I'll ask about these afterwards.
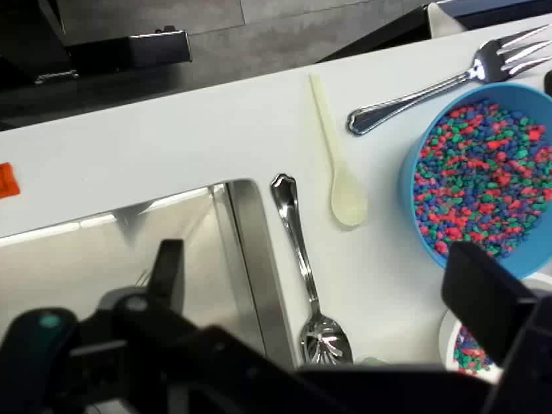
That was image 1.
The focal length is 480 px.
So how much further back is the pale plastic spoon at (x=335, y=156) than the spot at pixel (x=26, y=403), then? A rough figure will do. ~38 cm
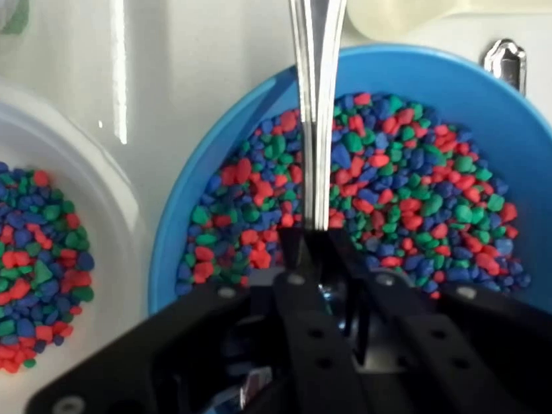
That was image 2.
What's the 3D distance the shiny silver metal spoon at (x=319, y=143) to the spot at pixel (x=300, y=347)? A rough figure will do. ~9 cm
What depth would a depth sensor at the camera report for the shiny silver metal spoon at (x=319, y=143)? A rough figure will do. ~16 cm
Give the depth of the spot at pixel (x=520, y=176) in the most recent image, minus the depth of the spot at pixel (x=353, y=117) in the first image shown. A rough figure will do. -25 cm
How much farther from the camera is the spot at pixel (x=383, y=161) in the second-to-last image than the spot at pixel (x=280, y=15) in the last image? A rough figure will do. 25 cm
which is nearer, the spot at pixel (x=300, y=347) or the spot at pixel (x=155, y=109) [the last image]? the spot at pixel (x=300, y=347)
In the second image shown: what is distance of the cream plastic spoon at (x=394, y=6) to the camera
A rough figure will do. ~24 cm
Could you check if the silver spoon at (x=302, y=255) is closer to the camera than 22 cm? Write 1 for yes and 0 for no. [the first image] 0
